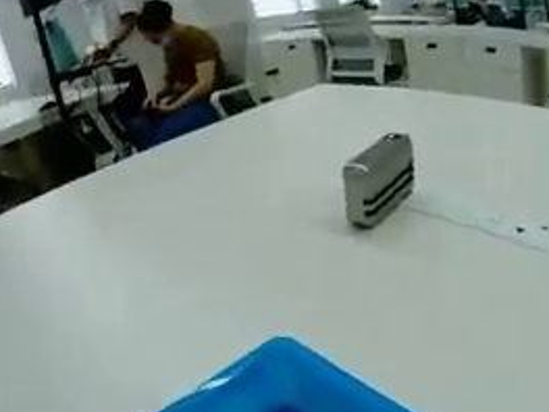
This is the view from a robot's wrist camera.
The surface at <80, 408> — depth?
Approximately 255 mm.
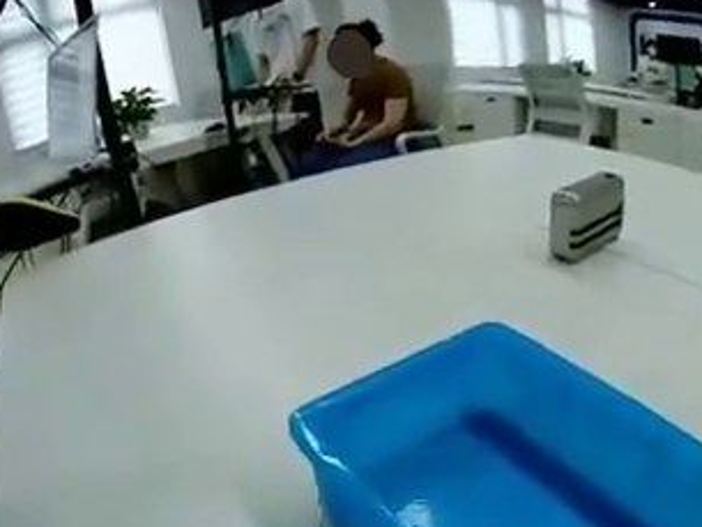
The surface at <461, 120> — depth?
Approximately 3300 mm.
